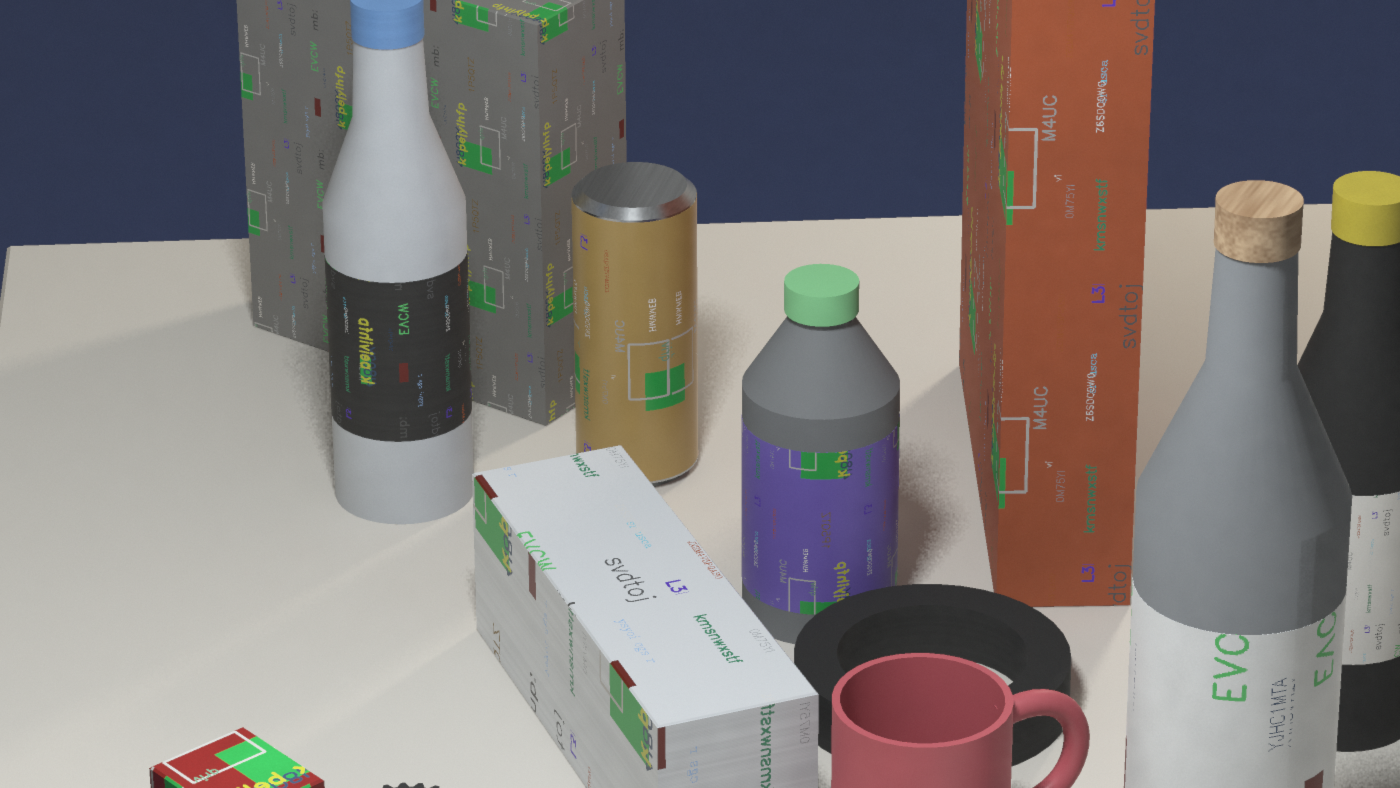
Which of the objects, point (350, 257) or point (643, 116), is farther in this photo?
point (643, 116)

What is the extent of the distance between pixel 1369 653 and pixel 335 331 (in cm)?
46.0

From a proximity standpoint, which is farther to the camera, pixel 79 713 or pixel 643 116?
pixel 643 116

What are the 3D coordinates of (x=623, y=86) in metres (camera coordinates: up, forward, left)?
(0.134, 2.184, 0.033)

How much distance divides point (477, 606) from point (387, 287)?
0.14 meters

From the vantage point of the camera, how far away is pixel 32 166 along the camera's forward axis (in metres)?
4.03

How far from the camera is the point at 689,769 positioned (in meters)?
1.86

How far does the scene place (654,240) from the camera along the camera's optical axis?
82.64 inches

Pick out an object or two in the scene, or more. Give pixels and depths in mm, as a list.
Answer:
- box (632, 633): 1904 mm

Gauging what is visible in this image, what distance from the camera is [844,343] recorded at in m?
1.99

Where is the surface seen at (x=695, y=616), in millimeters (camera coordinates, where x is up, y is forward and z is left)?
(-85, 1915, 2)

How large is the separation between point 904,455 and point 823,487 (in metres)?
0.18

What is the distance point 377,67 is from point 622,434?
203 millimetres

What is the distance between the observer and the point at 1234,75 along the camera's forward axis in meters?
4.17

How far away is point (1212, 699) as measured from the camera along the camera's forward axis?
1766 mm

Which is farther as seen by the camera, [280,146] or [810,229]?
[810,229]

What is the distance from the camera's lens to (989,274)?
207.2cm

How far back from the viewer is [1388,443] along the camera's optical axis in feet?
6.24
